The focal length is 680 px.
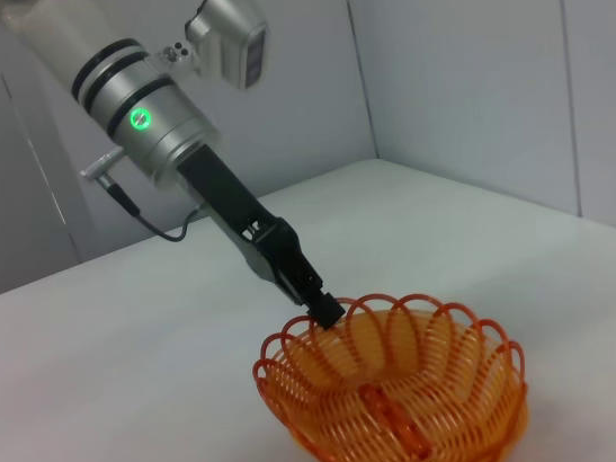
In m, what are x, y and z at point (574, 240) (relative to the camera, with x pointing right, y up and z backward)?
(0.223, -0.008, -0.567)

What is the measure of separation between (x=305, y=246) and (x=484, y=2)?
293mm

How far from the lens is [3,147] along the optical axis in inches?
35.29

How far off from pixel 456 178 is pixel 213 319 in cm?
34.9

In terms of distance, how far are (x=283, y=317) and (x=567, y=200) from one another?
283 mm

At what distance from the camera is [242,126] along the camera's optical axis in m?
0.905

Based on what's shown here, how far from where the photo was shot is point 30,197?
3.038ft

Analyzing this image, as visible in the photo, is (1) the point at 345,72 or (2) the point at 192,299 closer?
(2) the point at 192,299

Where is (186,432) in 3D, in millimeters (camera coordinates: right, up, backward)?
(-80, -133, -453)

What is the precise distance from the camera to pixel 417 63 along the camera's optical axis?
0.796m

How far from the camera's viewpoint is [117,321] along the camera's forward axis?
64.5 centimetres

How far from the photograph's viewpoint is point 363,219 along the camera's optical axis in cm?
73.8

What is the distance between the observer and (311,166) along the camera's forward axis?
3.145 ft

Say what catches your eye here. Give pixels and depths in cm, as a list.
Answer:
- basket (411, 412): 39.2 cm

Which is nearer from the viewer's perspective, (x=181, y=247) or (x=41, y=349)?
(x=41, y=349)

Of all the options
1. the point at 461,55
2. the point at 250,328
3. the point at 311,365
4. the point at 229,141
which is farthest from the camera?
the point at 229,141

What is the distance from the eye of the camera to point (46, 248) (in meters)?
0.948

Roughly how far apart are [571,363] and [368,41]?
1.912ft
